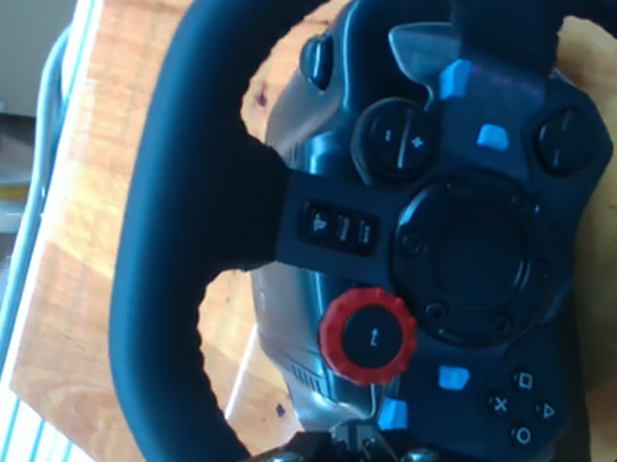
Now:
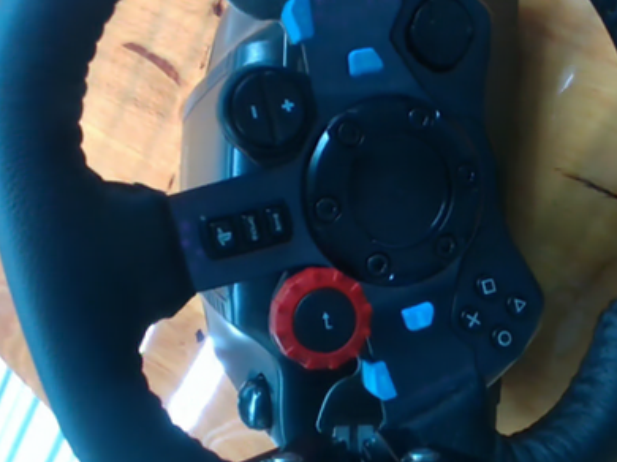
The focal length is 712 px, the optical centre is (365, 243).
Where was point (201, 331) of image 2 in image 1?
[282, 405]
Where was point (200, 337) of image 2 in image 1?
[280, 412]
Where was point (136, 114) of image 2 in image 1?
hidden
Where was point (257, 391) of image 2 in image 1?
hidden
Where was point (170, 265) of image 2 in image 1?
moved
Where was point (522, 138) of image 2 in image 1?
hidden
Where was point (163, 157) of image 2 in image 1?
hidden
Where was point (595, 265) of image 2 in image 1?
out of view
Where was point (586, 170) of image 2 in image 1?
out of view
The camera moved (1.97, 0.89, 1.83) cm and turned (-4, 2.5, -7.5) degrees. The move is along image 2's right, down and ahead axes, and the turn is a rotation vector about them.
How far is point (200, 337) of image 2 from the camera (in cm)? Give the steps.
Same point in image 1: (280, 412)
Lens distortion: small
Corrected for the turn = (280, 412) rotated by (4, -2.5, 7.5) degrees = (232, 347)
Disparity in x = 232 - 200 = 32 px
Pixels from centre = 232 - 365 = -133 px
Depth = (focal length * move right - pixels from centre * move ahead) / disparity = (712 * 1.97 - (-133) * 1.83) / 32 = (1402.64 - (-243.39)) / 32 = 1646.03 / 32 = 51.4 cm
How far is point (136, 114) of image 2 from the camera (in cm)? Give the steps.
Same point in image 1: hidden, so can't triangulate
Estimated depth ~ 53.3 cm
